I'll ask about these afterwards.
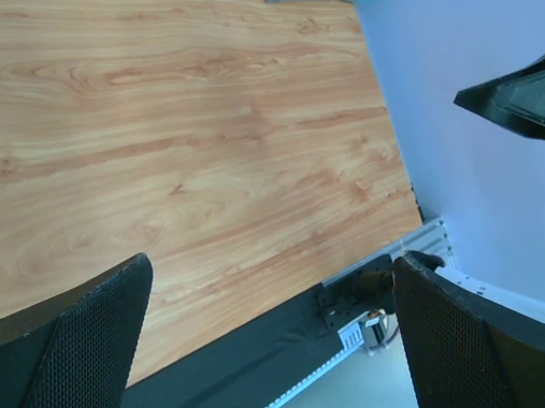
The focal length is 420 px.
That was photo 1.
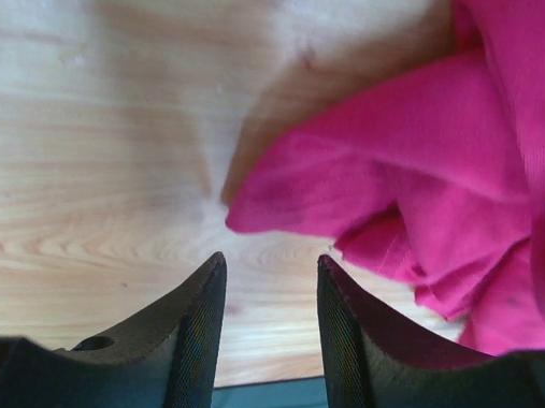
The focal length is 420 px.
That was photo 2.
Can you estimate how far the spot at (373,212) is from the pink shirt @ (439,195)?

3.3 cm

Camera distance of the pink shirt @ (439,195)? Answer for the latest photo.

12.9 cm

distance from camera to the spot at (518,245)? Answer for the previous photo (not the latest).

80.7 cm

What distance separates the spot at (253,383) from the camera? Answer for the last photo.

31.1 cm

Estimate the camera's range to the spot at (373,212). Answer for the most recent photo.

15.9 cm

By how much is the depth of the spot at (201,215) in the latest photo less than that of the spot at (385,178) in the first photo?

67.0 cm

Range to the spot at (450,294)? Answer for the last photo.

19.0 cm

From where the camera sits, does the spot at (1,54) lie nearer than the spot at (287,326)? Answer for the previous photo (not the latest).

Yes

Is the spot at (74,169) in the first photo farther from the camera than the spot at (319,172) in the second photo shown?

Yes

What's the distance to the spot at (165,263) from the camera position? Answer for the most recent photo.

17.3 cm

